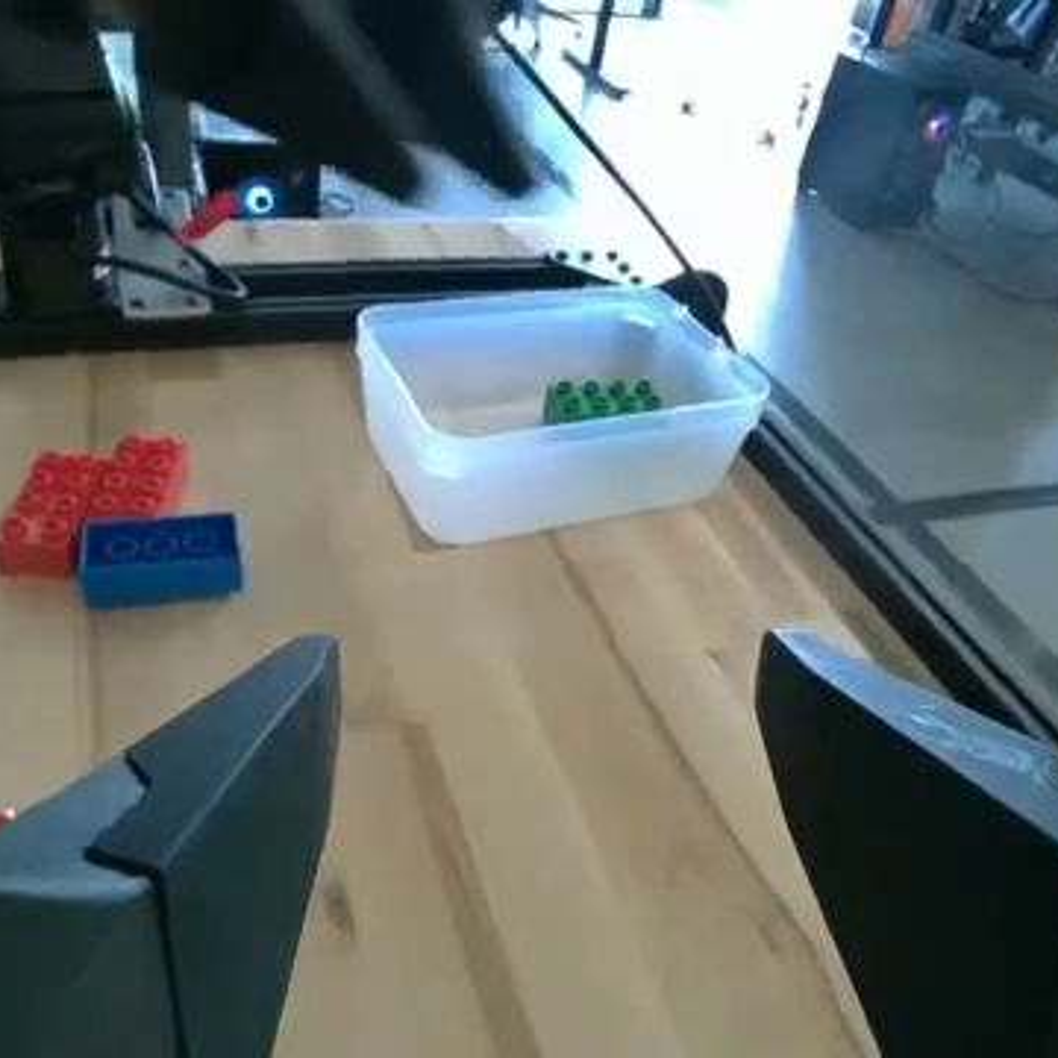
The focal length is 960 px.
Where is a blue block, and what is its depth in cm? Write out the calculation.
Pixel: (157, 559)
Edges: (79, 565), (238, 556)
Apparent size = √((238 - 79)² + (565 - 556)²) = 159 px
Actual size ≈ 6.5 cm
Depth = focal length × actual size / apparent size = 960 × 6.5 / 159 = 39.2 cm
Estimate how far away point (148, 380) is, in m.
0.528
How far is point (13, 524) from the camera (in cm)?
39.9
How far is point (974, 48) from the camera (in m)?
3.184
